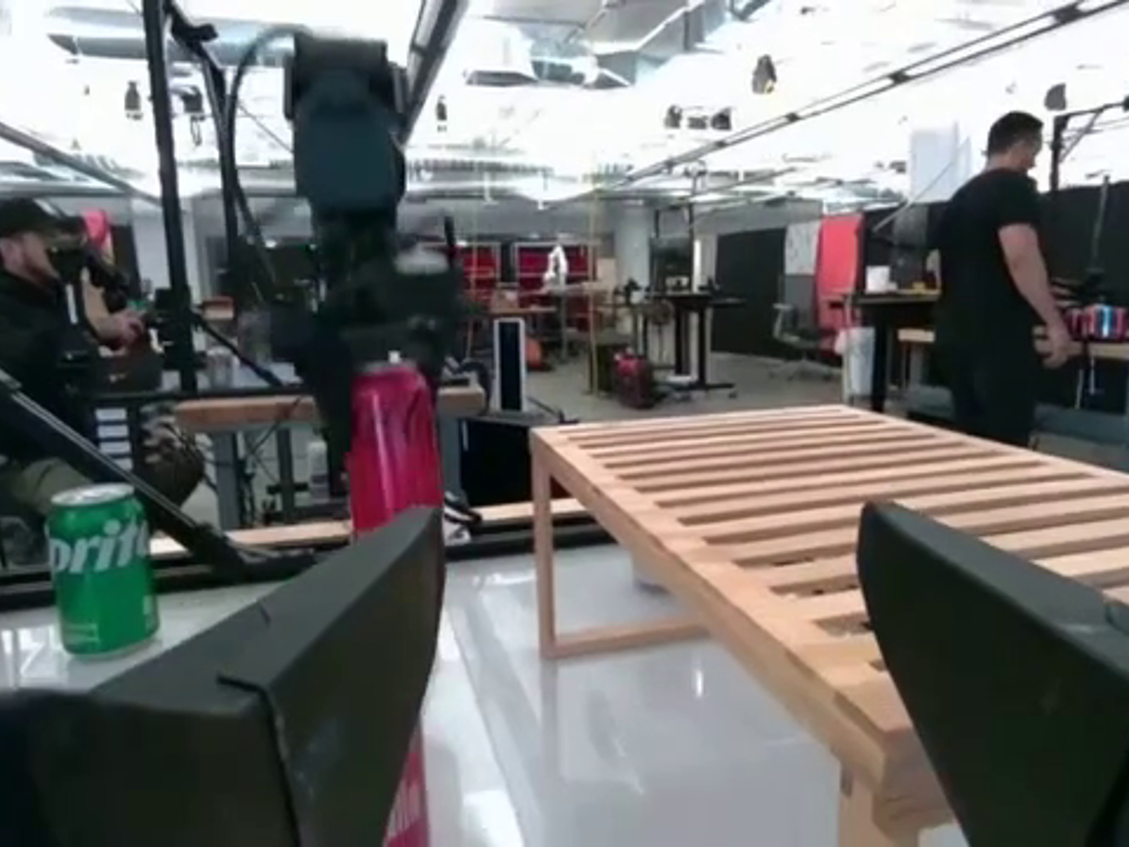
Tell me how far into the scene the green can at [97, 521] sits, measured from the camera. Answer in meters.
Approx. 0.571m.
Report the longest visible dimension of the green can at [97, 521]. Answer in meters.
Approx. 0.127m.
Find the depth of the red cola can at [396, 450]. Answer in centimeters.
Approx. 53.2cm.
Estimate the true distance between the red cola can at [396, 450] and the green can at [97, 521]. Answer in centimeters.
Approx. 24.5cm.
